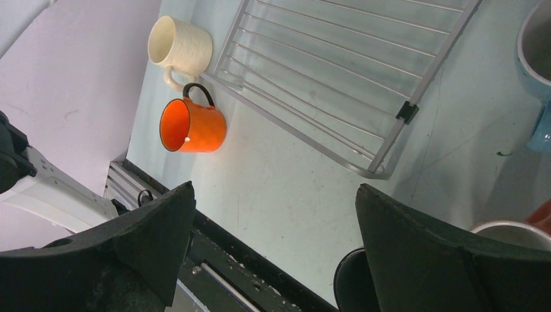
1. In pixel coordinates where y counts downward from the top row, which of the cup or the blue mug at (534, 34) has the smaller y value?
The blue mug
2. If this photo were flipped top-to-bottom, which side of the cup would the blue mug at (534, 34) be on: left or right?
Right
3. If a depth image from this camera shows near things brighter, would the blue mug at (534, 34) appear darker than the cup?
No
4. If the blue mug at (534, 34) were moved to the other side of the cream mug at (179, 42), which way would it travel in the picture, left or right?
Left
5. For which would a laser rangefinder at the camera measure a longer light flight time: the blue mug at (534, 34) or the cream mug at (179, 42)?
The cream mug
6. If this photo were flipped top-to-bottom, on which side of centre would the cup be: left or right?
Left
